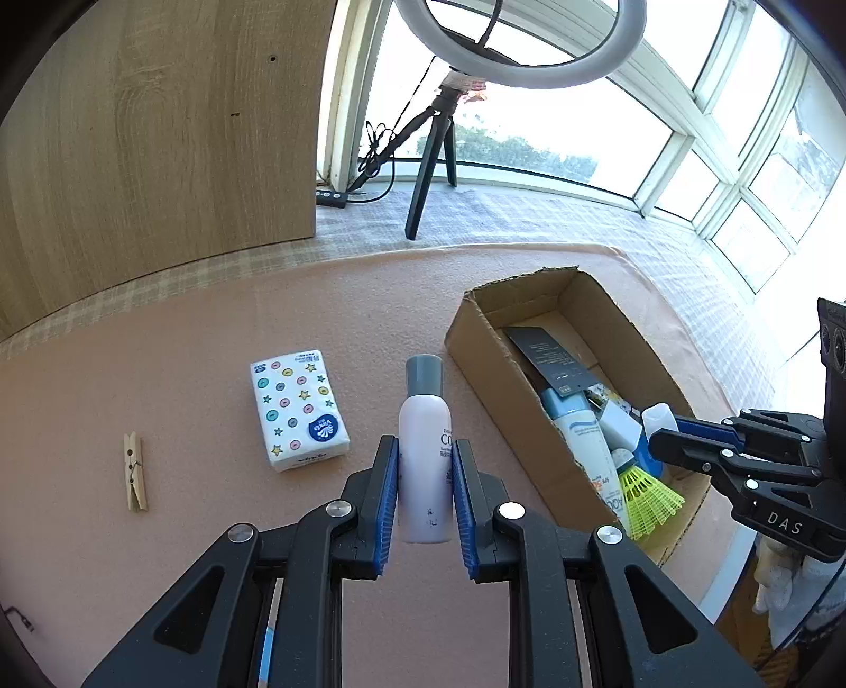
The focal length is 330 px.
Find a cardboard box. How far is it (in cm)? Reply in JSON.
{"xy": [565, 302], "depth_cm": 33.9}
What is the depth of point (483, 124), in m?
0.460
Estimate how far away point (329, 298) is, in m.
0.291
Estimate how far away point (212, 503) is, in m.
0.171
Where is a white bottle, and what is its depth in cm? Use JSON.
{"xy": [424, 500], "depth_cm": 10.3}
